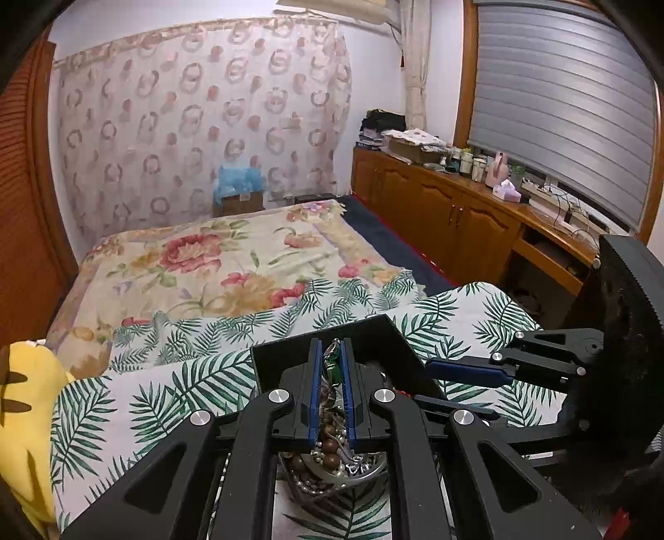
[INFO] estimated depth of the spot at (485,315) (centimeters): 32
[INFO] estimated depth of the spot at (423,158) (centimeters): 144
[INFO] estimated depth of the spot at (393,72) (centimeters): 163
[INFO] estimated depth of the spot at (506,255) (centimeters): 107
